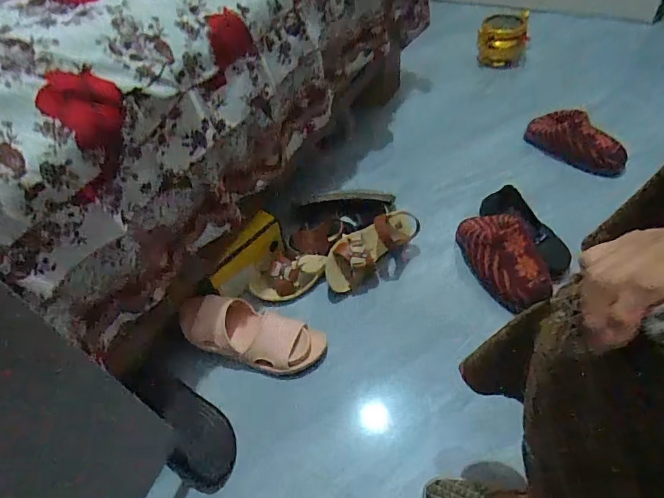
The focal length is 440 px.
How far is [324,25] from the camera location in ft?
2.792

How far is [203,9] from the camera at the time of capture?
0.646 metres

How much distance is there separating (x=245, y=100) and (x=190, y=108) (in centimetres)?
11.4

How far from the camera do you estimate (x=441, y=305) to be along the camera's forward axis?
84.3 cm

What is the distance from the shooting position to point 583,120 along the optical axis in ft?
3.280

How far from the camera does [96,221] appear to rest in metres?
0.526

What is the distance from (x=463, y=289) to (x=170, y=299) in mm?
555

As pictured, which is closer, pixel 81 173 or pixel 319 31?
pixel 81 173

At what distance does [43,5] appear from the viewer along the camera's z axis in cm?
56.8

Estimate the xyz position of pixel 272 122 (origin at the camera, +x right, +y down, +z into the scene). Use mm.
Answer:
(-105, -223, 777)

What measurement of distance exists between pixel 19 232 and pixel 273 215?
46.3 centimetres

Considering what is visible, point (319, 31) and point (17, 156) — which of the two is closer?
point (17, 156)

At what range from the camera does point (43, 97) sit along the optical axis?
470 mm

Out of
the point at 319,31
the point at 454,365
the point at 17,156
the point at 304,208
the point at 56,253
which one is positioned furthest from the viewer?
the point at 304,208

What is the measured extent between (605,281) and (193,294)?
67.1cm

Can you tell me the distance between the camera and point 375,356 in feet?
2.520

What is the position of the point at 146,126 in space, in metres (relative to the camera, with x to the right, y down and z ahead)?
(-0.231, -0.153, 0.555)

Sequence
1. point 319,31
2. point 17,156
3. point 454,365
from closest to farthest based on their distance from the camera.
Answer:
point 17,156 → point 454,365 → point 319,31

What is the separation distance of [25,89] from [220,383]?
1.659ft

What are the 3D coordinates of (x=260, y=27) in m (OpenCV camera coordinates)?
(-0.114, -0.357, 0.715)

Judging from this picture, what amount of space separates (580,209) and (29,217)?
99.9cm

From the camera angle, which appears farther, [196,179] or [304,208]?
[304,208]

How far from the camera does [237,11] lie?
2.211 feet
